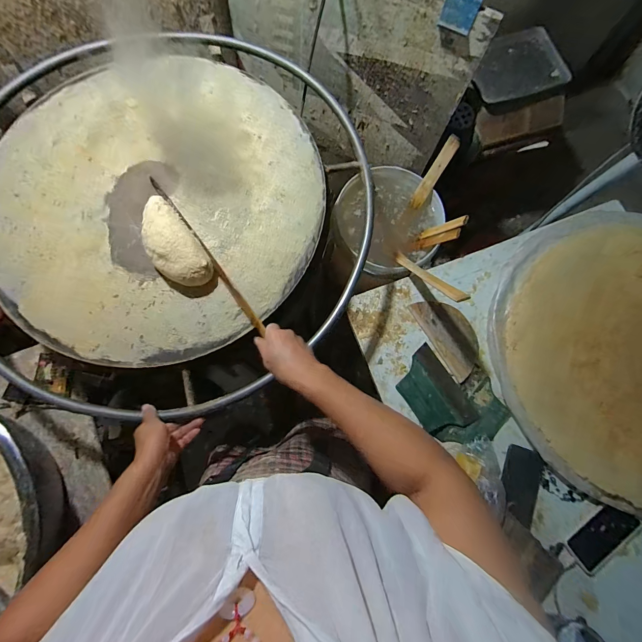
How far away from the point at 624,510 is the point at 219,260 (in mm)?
967

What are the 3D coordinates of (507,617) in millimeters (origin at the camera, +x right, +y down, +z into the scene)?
(119, 190, 200)

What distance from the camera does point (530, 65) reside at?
1052mm

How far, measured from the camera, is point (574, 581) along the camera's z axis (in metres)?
0.646

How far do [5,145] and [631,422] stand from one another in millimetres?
1407

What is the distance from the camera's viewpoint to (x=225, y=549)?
24.4cm

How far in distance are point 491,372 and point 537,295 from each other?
0.721 ft

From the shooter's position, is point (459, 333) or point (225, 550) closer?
point (225, 550)

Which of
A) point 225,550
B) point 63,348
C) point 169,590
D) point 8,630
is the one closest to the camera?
point 169,590

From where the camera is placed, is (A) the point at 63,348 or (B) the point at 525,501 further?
(B) the point at 525,501

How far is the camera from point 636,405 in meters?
0.668

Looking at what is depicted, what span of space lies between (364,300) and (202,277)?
384 millimetres

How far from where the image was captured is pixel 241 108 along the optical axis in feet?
2.068

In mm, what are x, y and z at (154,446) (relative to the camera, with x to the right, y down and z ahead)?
(-248, 186, 464)

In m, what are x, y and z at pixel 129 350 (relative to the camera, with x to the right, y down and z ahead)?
(-0.328, 0.051, 0.536)

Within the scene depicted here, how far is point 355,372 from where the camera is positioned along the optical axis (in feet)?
3.585

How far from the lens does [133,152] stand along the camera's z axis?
0.603 meters

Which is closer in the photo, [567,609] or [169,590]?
[169,590]

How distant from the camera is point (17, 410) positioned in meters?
0.718

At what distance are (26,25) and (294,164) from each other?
2.291 feet

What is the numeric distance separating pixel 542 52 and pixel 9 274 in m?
1.633

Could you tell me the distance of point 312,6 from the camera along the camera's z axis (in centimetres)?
69.7

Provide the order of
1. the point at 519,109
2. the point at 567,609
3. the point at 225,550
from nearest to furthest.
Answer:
the point at 225,550
the point at 567,609
the point at 519,109
